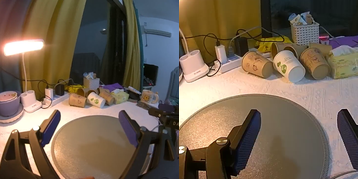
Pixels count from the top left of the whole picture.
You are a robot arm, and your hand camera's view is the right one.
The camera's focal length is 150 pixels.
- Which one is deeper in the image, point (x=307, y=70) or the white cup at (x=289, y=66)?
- Point (x=307, y=70) is farther.
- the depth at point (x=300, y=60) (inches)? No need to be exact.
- That's 17 inches.
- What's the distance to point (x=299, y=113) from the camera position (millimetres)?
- Close to 305 millimetres.
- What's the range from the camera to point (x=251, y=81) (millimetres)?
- The depth is 445 millimetres.
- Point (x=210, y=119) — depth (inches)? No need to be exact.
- It's roughly 13 inches from the lens.
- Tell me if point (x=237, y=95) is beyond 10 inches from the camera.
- Yes.
